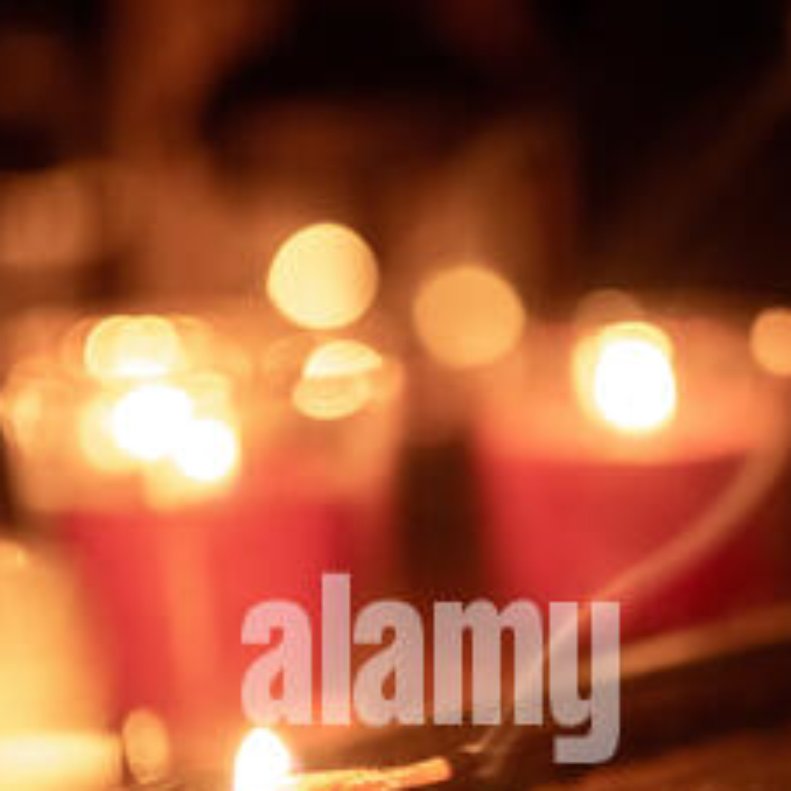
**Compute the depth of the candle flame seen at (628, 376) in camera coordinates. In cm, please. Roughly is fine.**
38 cm, roughly.

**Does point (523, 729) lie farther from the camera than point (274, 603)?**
No.

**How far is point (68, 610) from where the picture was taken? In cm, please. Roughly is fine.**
Maybe 35 cm.

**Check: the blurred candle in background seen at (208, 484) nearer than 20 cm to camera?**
No.

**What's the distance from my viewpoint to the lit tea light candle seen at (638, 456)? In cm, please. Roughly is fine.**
37 cm, roughly.

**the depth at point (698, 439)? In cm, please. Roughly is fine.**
Approximately 38 cm.

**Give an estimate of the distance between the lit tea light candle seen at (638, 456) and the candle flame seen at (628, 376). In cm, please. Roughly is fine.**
They're about 2 cm apart.

